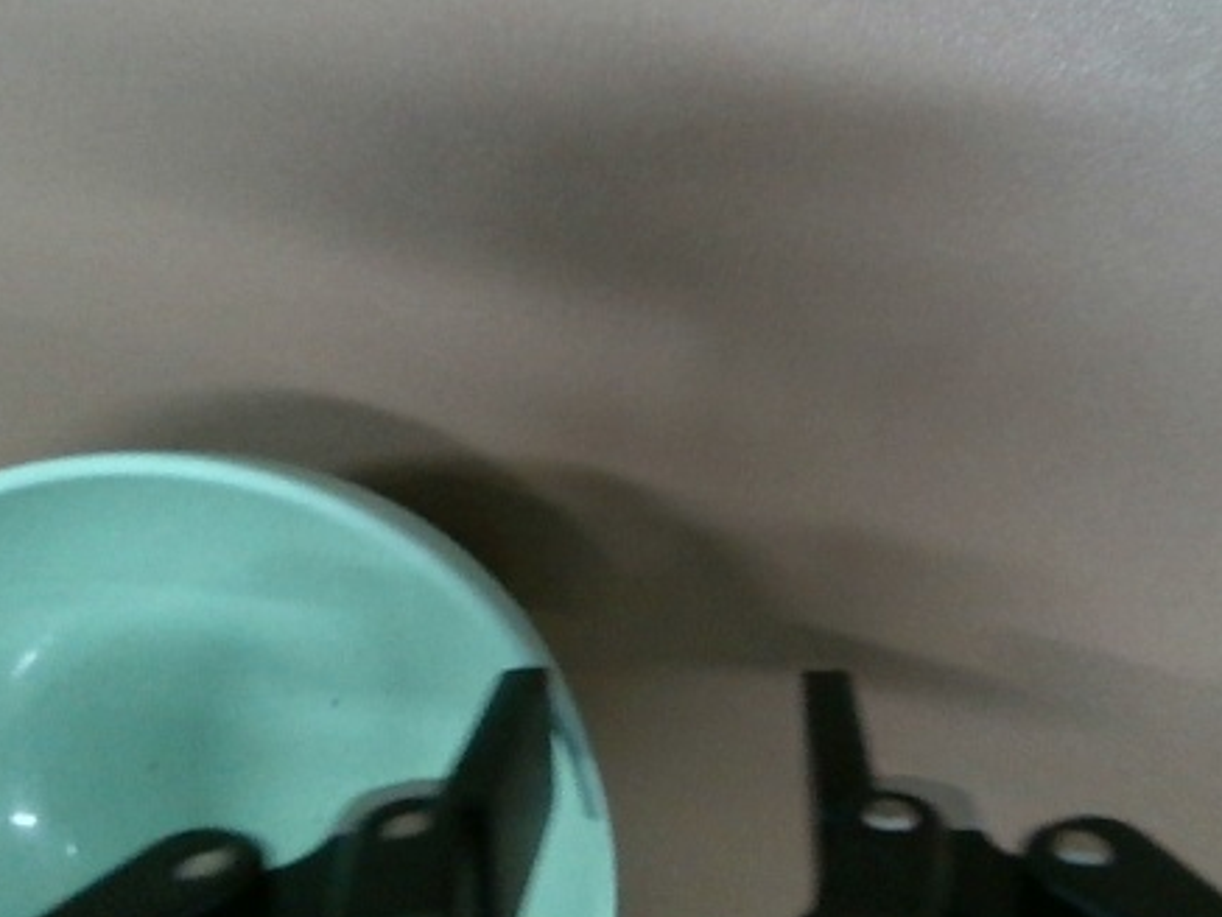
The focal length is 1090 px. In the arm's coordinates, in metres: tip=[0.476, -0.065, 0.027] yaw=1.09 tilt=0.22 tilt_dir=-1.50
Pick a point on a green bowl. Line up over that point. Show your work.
Green bowl: pixel (116, 650)
Where the gripper would land: (717, 625)
Offset right in the image ≈ -0.102 m
Offset up in the image ≈ 0.000 m
Image right, in the arm's axes = (cos(yaw), sin(yaw)) = (cos(1.09), sin(1.09)) = (0.462, 0.887)
Image up, in the arm's axes = (-sin(yaw), cos(yaw)) = (-0.887, 0.462)
Move = offset right × image right + offset up × image up = -0.102 × (0.462, 0.887) + 0.000 × (-0.887, 0.462) = (-0.047, -0.090) m
Target = tip + move = (0.476, -0.065) + (-0.047, -0.090) = (0.429, -0.155) m
Distance to move = √((-0.047)² + (-0.090)²) = 0.102 m
Lined up before moving (within 0.02 m)? 0.102 ≥ 0.02, so no
